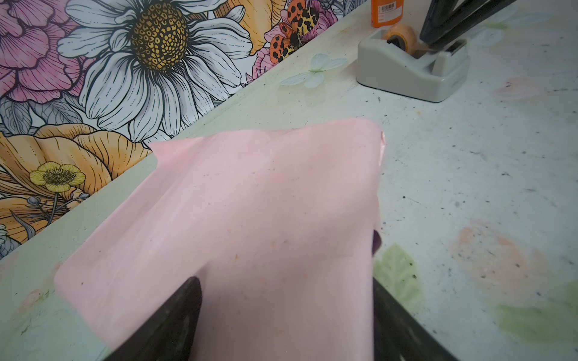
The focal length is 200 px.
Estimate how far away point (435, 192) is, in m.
0.166
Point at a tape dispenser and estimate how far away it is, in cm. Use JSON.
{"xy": [406, 71], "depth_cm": 22.9}
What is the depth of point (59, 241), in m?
0.307
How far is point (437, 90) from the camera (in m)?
0.215
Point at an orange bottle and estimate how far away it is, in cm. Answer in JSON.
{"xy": [383, 12], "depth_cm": 36.1}
